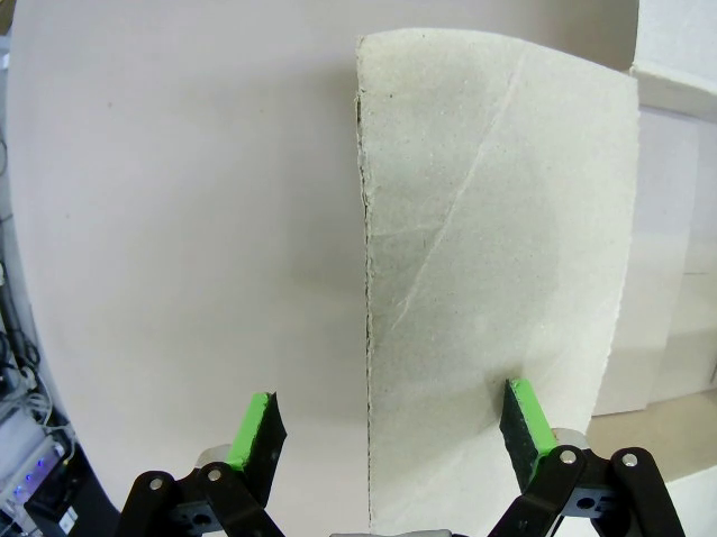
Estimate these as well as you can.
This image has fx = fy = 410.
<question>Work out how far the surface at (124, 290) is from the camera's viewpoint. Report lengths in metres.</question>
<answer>Somewhere near 0.284 metres.</answer>
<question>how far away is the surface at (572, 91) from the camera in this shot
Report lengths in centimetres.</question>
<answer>The camera is 11.4 centimetres from the surface at (572, 91).</answer>
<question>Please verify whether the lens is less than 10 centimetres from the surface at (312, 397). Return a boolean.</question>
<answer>False</answer>
